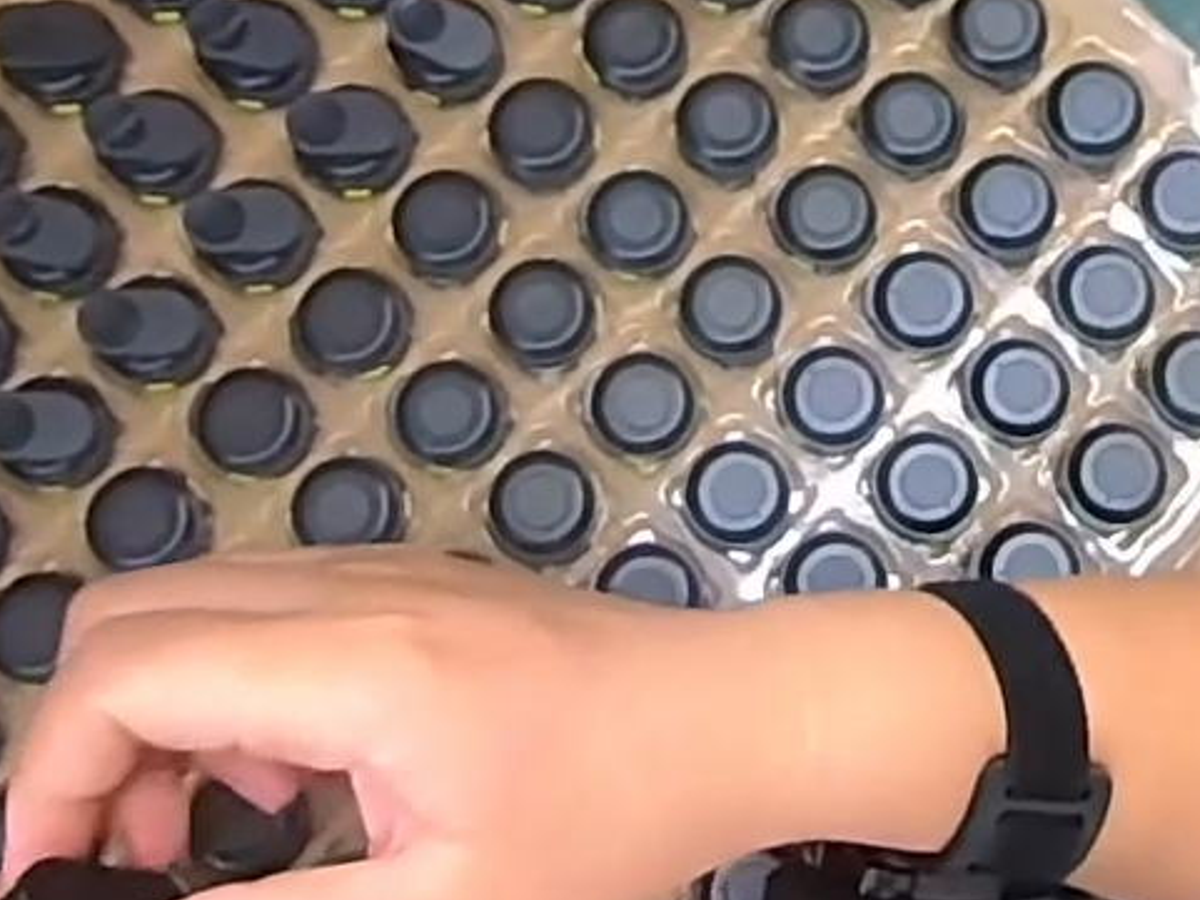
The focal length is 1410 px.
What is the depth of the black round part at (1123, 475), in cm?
38.9
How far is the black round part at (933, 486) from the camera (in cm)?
38.7
